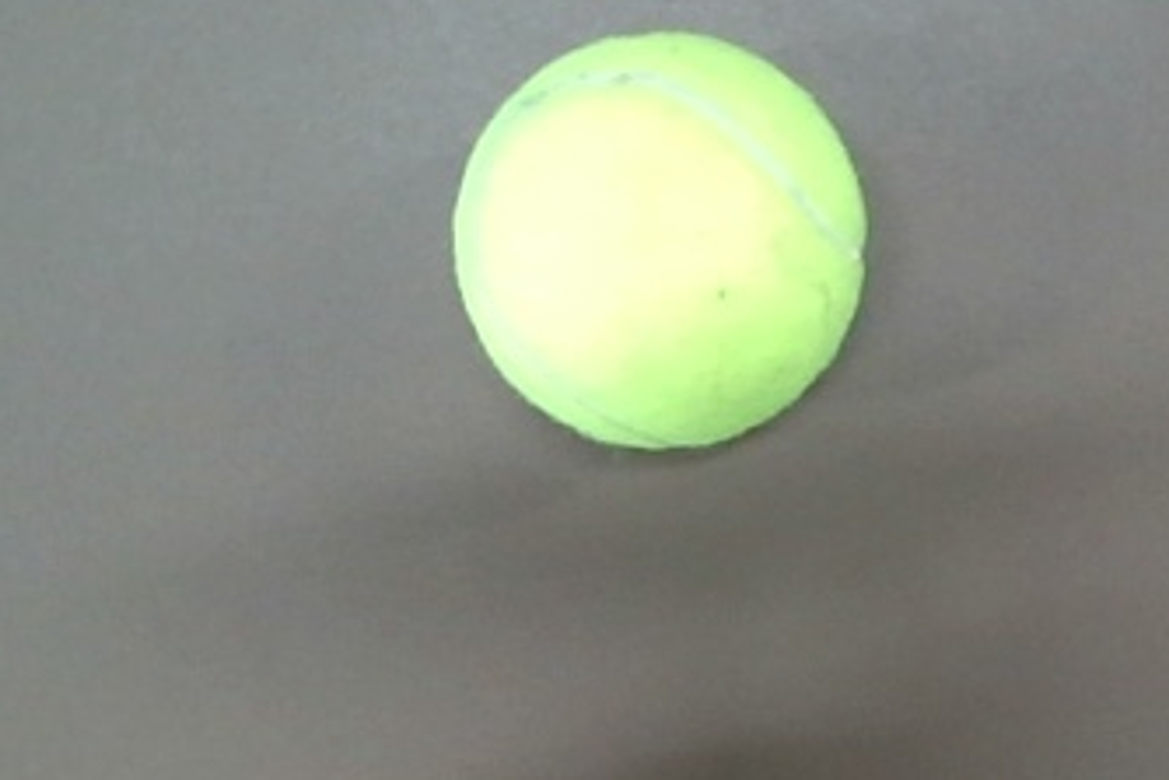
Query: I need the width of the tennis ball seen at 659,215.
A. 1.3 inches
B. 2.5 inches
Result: B
